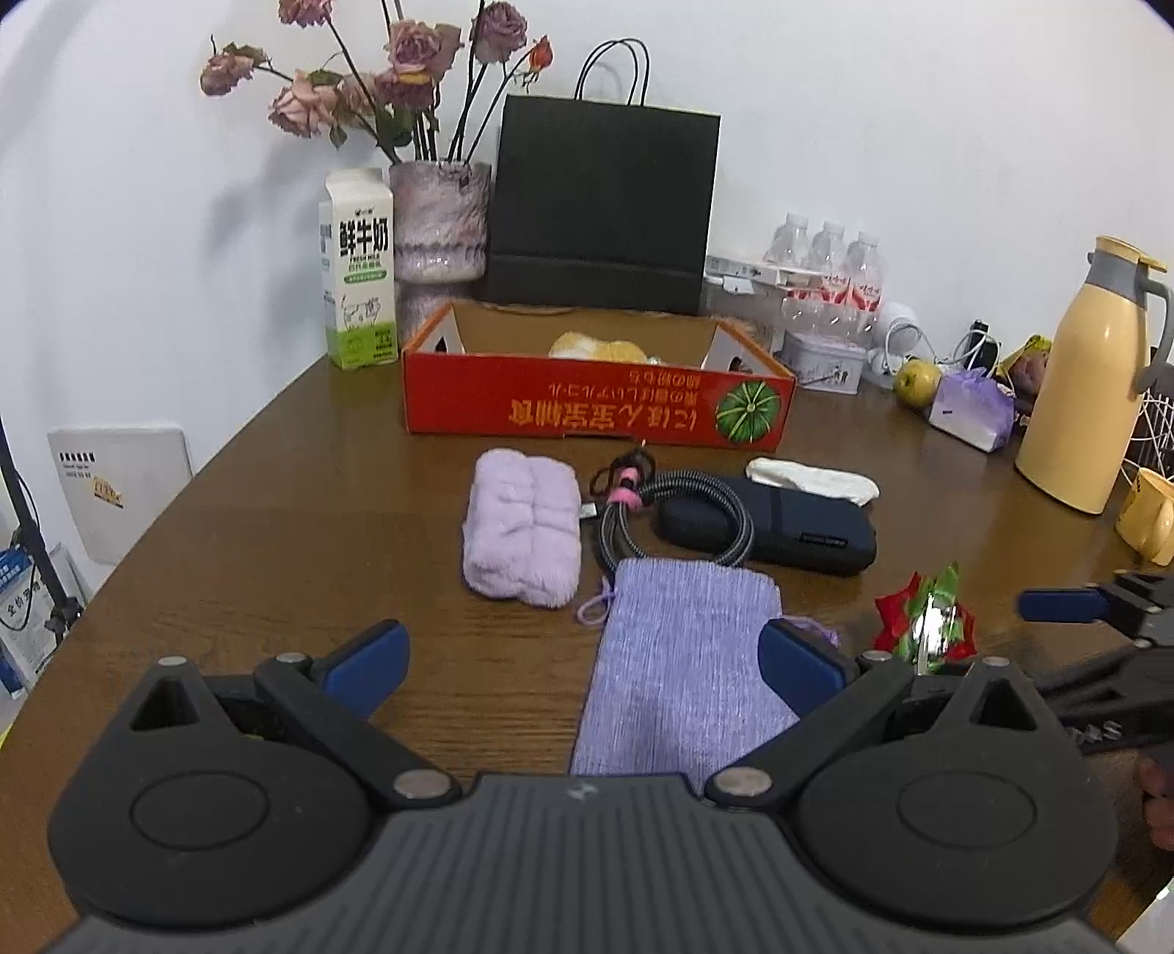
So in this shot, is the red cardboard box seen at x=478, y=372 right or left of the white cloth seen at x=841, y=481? left
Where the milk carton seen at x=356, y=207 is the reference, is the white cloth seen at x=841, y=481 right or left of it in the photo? right
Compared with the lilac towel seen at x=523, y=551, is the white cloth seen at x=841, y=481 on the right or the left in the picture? right
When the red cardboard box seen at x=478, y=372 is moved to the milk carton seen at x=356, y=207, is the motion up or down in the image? up
